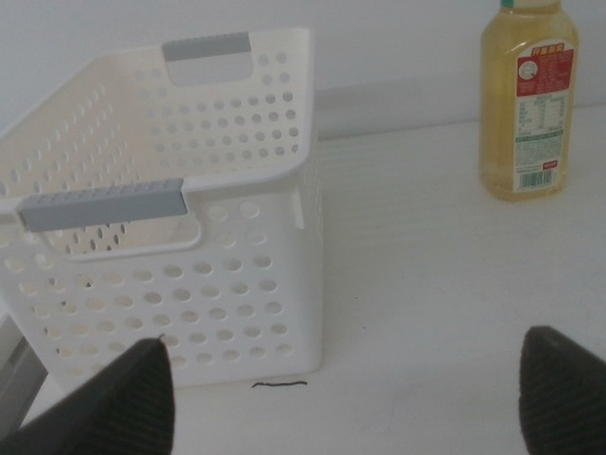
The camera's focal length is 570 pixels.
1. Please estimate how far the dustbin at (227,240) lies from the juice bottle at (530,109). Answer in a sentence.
distance from the dustbin at (227,240) to the juice bottle at (530,109) is roughly 25.5 cm
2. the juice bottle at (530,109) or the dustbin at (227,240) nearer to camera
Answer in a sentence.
Depth-wise, of the juice bottle at (530,109) and the dustbin at (227,240), the nearer is the dustbin.
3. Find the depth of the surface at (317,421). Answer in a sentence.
The photo places the surface at (317,421) at a depth of 30.9 cm.
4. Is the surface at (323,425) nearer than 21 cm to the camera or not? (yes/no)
no
